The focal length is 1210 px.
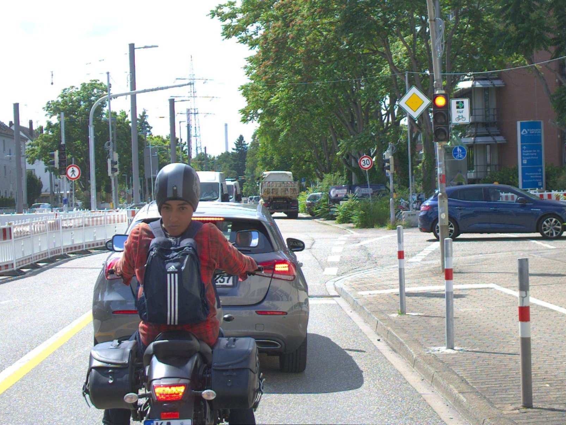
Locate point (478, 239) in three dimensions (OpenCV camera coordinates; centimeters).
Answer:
(516, 70, 3201)

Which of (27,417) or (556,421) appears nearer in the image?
(556,421)

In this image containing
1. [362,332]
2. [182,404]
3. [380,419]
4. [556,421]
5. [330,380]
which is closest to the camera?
[182,404]

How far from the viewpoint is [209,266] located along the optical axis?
6142mm

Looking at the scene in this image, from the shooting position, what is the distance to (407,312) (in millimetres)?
14371

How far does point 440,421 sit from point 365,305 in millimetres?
8069

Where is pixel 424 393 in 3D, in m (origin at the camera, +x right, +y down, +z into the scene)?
(1.08, 1.38, 9.29)

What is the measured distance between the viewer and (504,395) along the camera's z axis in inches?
334

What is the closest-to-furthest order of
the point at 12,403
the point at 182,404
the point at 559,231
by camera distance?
the point at 182,404
the point at 12,403
the point at 559,231

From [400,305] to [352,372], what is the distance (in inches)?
204

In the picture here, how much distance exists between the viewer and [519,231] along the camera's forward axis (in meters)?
30.7

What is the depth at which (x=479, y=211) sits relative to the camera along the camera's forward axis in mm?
31032

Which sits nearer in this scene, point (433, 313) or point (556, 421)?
point (556, 421)

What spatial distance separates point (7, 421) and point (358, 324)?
692 cm

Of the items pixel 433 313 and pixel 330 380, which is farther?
pixel 433 313

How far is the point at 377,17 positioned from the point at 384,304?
117 ft

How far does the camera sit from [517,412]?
25.6ft

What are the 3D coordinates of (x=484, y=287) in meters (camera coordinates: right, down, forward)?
(2.89, 1.07, 17.45)

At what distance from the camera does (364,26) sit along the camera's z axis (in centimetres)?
5060

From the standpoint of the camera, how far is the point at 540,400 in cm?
825

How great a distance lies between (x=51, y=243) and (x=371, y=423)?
21.4 metres

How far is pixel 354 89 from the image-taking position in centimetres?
7467

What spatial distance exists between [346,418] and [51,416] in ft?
6.64
